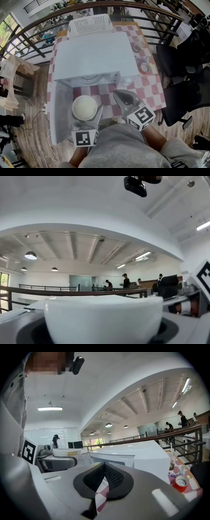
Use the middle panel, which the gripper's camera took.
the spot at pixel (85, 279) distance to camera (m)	5.22
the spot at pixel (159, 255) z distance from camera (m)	4.39
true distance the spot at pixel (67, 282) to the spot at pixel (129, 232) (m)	4.78
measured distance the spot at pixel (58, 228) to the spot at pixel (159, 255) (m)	5.53
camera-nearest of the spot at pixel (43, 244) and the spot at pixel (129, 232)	spot at pixel (129, 232)
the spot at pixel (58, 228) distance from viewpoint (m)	1.26
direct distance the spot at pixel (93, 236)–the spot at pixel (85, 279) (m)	3.27
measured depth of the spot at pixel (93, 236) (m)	3.42
